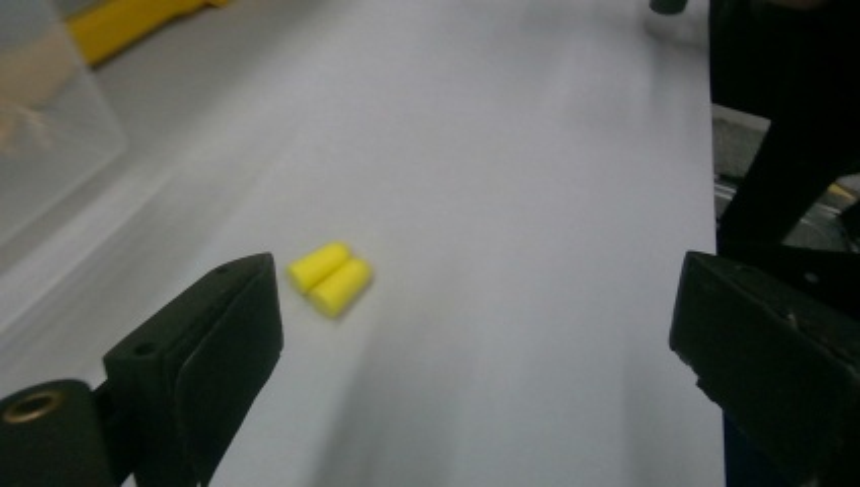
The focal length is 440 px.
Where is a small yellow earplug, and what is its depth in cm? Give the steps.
Pixel: (333, 295)
Endpoints: (331, 276), (354, 299)
Size in the image = √((354 - 331)² + (299 - 276)²) = 33 px
True size ≈ 1.2 cm
Depth = focal length × true size / size in the image = 440 × 1.2 / 33 = 16.0 cm
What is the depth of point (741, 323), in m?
0.075
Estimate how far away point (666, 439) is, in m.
0.150
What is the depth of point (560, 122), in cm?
24.6
